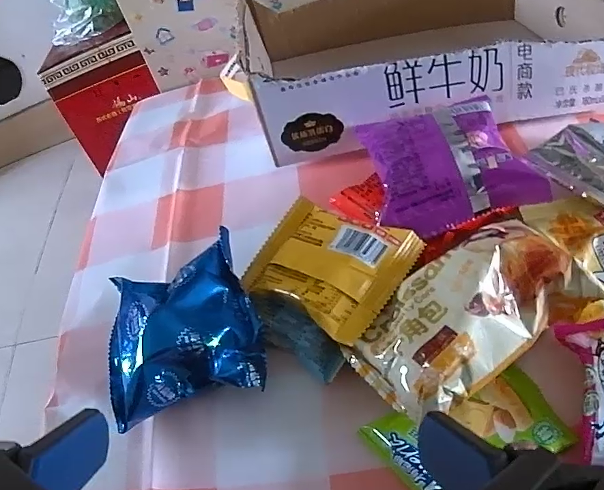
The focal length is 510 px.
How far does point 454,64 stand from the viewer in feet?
1.020

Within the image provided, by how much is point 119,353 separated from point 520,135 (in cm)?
30.4

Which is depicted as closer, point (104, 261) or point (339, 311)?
point (339, 311)

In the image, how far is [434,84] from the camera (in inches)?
12.66

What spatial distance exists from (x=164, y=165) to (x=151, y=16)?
187 millimetres

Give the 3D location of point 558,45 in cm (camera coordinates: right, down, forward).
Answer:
(17.7, -14.1, 30.0)

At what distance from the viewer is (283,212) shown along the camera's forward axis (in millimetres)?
340

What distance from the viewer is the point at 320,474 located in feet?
0.728

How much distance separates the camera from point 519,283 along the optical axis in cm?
21.1

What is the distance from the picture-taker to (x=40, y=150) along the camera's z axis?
1110 mm

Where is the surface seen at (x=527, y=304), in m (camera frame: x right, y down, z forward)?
(0.100, 0.024, 0.208)

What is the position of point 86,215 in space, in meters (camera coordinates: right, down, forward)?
(-0.397, -0.062, 0.884)

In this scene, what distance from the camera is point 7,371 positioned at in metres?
0.673

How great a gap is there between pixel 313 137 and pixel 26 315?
0.637 meters

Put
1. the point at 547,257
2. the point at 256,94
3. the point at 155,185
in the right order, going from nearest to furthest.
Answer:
the point at 547,257, the point at 256,94, the point at 155,185

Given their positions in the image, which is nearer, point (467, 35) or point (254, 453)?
point (254, 453)

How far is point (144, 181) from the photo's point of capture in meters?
0.402

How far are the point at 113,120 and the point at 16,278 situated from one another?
0.345 m

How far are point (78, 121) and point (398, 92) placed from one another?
59.2cm

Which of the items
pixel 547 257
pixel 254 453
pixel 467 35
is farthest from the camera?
pixel 467 35

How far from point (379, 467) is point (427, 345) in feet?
0.218

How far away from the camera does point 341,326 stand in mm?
226

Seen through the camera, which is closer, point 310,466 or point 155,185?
point 310,466
